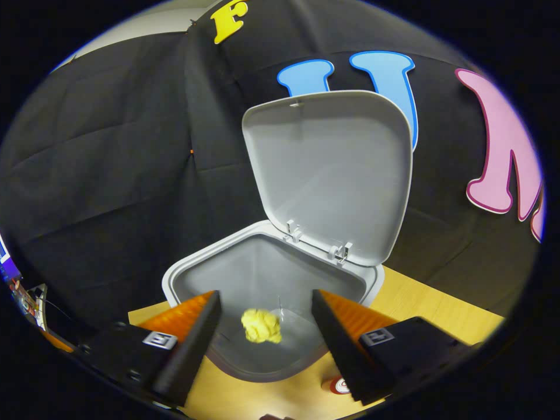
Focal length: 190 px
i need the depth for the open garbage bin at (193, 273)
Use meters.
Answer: 0.235 meters or so.
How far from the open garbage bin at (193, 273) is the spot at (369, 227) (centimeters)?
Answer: Estimated: 24.2 centimeters.
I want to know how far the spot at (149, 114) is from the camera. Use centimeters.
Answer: I'd estimate 55.2 centimeters.
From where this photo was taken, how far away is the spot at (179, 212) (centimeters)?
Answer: The camera is 81.0 centimeters from the spot at (179, 212).
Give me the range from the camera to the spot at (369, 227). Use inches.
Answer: About 7.3 inches from the camera.
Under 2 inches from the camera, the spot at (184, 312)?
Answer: Nope
